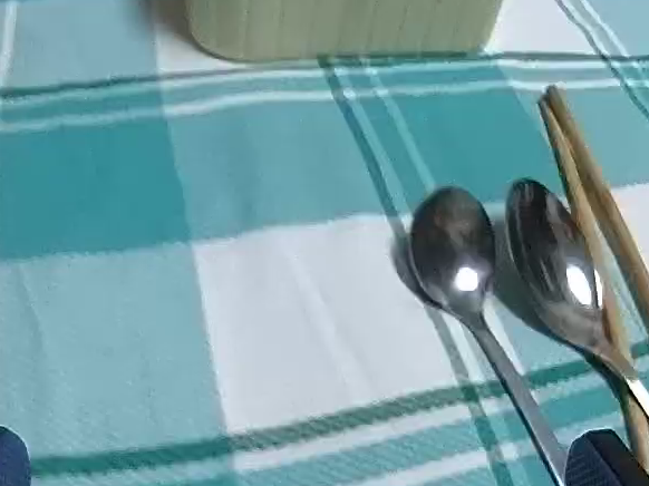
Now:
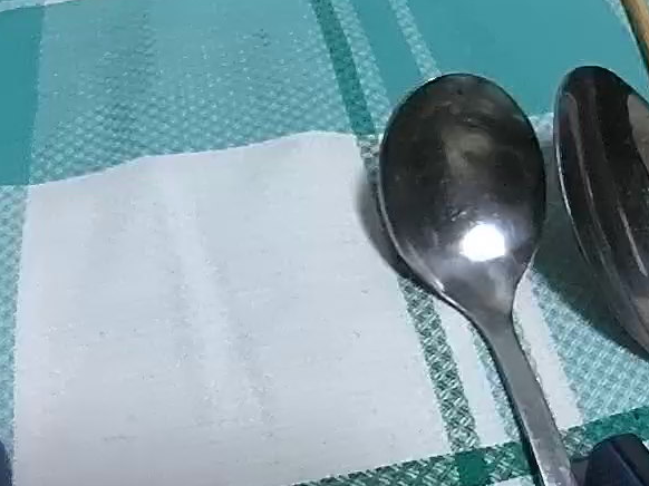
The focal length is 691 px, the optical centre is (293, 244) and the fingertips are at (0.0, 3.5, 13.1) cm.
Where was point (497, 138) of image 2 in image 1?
[473, 222]
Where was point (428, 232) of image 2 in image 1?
[437, 273]
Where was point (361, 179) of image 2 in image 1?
[393, 241]
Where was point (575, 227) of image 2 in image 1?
[516, 269]
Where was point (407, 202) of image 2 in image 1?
[425, 256]
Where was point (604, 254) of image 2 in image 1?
[532, 282]
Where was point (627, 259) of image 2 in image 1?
[544, 285]
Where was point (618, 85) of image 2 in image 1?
[542, 190]
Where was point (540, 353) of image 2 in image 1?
[501, 338]
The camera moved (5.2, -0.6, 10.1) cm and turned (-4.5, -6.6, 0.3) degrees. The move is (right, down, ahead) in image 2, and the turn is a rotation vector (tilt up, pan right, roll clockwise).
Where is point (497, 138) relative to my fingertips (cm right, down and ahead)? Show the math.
Same point in image 1: (473, 222)
Lens distortion: small
Corrected for the turn = (473, 222) rotated by (4.5, 6.6, -0.3) degrees = (562, 164)
Parallax in x = 562 - 497 = 65 px
Pixels from centre = 562 - 293 = 269 px
Depth = (focal length * move right - pixels from centre * move ahead) / parallax = (691 * 5.2 - 269 * 10.1) / 65 = (3593.2 - 2716.9) / 65 = 876.3 / 65 = 13.5 cm
Right of the camera ~ 4.1 cm
Down from the camera ~ -2.1 cm
From the fingertips = (right, down, depth) - fingertips = (4.1, -2.1, 13.5) - (0.0, 3.5, 13.1) = (4.1, -5.6, 0.4) cm
Between the fingers? no
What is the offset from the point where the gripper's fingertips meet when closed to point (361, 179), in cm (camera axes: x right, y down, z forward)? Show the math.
Same point in image 1: (393, 241)
Lens distortion: small
Corrected for the turn = (393, 241) rotated by (4.5, 6.6, -0.3) degrees = (476, 185)
Parallax in x = 476 - 361 = 115 px
Pixels from centre = 476 - 293 = 183 px
Depth = (focal length * move right - pixels from centre * move ahead) / parallax = (691 * 5.2 - 183 * 10.1) / 115 = (3593.2 - 1848.3) / 115 = 1744.9 / 115 = 15.2 cm
Right of the camera = (x - centre x) * depth / focal length = (361 - 293) * 15.2 / 691 = 1.5 cm
Down from the camera = (y - centre y) * depth / focal length = (179 - 244) * 15.2 / 691 = -1.4 cm
From the fingertips = (right, down, depth) - fingertips = (1.5, -1.4, 15.2) - (0.0, 3.5, 13.1) = (1.5, -4.9, 2.1) cm
Between the fingers? no
